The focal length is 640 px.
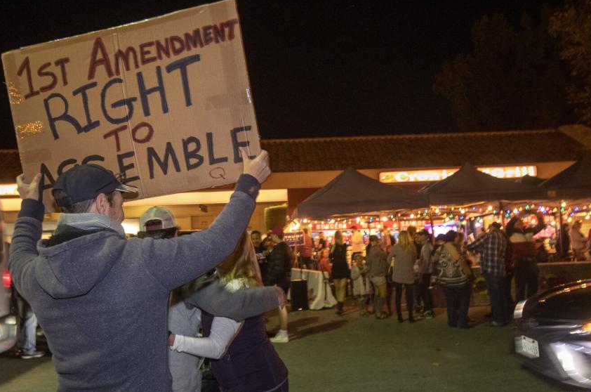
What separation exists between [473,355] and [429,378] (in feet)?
4.85

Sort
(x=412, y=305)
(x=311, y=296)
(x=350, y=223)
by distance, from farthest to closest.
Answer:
(x=350, y=223)
(x=311, y=296)
(x=412, y=305)

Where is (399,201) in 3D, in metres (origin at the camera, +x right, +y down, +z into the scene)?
(2.21, 0.11, 13.58)

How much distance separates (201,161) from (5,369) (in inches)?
295

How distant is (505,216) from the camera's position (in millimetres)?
17479

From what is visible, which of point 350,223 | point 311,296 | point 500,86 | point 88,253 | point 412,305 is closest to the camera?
point 88,253

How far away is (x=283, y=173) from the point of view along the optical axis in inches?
864

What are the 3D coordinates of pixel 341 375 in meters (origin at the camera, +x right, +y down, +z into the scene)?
(0.57, 2.22, 7.89)

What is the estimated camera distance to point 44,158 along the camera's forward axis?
3.37 meters

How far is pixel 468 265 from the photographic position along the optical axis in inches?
462

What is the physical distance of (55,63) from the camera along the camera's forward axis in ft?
11.2

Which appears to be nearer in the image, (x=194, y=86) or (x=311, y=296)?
(x=194, y=86)

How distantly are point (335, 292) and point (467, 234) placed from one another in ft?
20.1

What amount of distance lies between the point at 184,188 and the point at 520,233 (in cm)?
1008

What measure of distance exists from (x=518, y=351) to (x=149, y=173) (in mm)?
5199

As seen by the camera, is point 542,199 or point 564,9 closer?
point 542,199

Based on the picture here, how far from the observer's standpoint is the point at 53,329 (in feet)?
6.92

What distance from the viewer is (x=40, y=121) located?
11.2ft

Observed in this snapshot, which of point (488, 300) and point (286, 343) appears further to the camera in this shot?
point (488, 300)

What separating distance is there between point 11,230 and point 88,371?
37.1 ft

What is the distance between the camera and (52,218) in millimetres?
14093

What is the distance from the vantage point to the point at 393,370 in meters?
8.06

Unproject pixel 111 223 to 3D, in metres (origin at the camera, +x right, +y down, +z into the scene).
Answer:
(-0.62, 0.09, 2.17)
